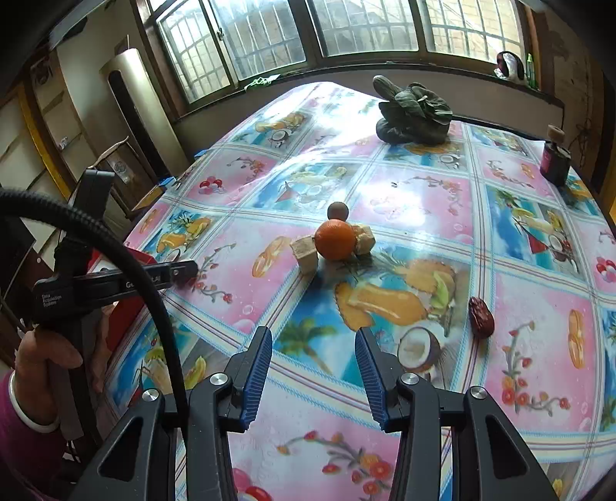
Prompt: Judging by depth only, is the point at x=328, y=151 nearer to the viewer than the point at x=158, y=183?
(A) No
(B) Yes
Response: B

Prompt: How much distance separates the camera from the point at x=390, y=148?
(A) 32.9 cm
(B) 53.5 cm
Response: A

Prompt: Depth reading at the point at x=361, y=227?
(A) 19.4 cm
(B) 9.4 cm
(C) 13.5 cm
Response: A

